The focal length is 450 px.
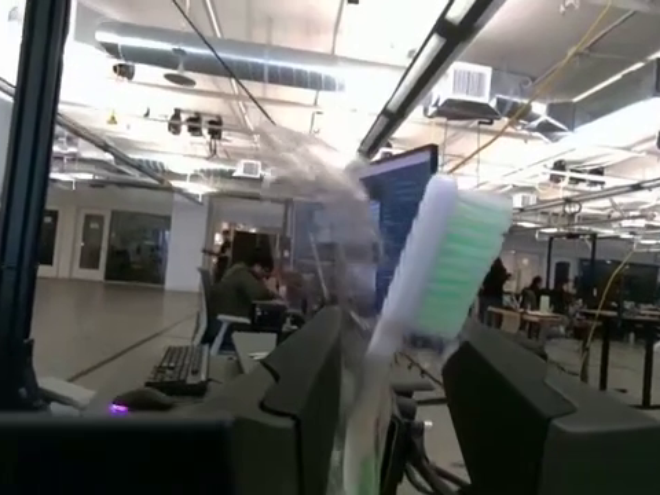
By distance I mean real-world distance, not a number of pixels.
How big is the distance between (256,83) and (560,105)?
272.3 cm

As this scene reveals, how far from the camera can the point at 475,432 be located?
0.265 ft

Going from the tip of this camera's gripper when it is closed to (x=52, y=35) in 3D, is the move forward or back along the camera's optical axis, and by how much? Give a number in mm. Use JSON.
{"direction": "forward", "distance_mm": 446}

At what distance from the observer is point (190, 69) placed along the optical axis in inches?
141.26

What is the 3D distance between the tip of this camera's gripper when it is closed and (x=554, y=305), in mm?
5779

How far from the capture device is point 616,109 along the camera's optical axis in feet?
11.766

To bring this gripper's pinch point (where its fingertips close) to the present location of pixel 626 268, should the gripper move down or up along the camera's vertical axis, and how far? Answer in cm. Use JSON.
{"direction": "down", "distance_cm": 20.6}

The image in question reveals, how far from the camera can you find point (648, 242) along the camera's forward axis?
494.4 centimetres

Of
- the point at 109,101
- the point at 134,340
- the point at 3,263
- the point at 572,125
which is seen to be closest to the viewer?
the point at 3,263

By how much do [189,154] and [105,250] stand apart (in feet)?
4.705

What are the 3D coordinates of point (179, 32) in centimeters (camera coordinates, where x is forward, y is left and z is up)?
(336.3, 111.6, 159.9)

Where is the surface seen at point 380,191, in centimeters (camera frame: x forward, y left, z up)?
(106.4, -12.1, 13.2)

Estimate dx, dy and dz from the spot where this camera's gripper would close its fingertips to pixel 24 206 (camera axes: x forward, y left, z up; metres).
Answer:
(0.438, 0.380, 0.067)

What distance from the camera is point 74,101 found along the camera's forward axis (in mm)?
4644

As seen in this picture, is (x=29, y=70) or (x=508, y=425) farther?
(x=29, y=70)

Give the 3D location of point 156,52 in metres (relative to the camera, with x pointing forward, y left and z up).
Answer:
(3.433, 1.314, 1.473)

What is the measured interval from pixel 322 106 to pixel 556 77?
82.66 inches

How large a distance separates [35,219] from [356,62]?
3.323m

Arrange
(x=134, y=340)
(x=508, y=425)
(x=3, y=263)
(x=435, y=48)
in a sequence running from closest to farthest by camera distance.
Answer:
1. (x=508, y=425)
2. (x=3, y=263)
3. (x=435, y=48)
4. (x=134, y=340)

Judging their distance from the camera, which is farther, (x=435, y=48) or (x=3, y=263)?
(x=435, y=48)

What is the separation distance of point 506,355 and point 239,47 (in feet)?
12.252

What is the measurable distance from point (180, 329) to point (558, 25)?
4.310 m

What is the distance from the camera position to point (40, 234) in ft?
1.858

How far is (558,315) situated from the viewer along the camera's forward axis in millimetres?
5143

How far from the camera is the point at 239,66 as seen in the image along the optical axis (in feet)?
11.448

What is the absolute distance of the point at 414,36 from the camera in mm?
3373
